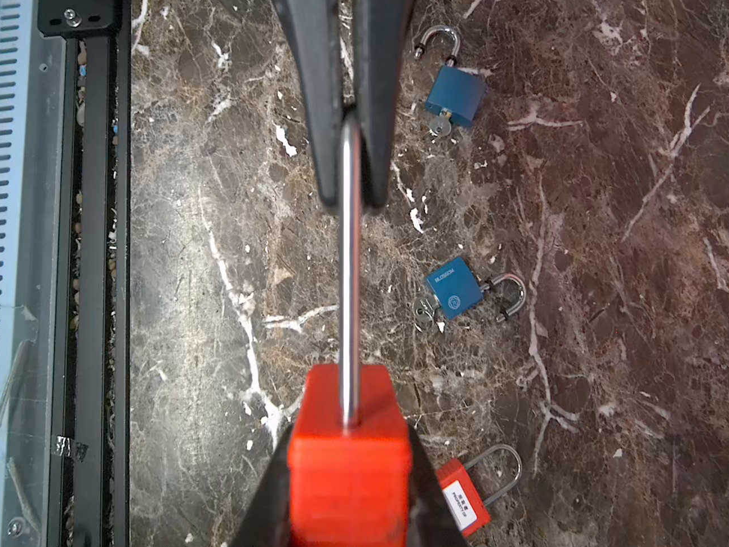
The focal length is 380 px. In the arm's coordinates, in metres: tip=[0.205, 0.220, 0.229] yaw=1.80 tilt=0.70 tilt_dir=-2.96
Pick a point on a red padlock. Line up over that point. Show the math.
Red padlock: at (349, 476)
Where the gripper would land: (340, 444)
Offset right in the image ≈ 0.001 m
Offset up in the image ≈ 0.002 m
Image right, in the arm's axes = (cos(yaw), sin(yaw)) = (cos(1.80), sin(1.80)) = (-0.227, 0.974)
Image up, in the arm's axes = (-sin(yaw), cos(yaw)) = (-0.974, -0.227)
Move = offset right × image right + offset up × image up = 0.001 × (-0.227, 0.974) + 0.002 × (-0.974, -0.227) = (-0.002, 0.001) m
Target = tip + move = (0.205, 0.220) + (-0.002, 0.001) = (0.203, 0.221) m
Length of the move = √((-0.002)² + 0.001²) = 0.002 m
Lined up before moving (within 0.02 m)? 0.002 < 0.02, so yes
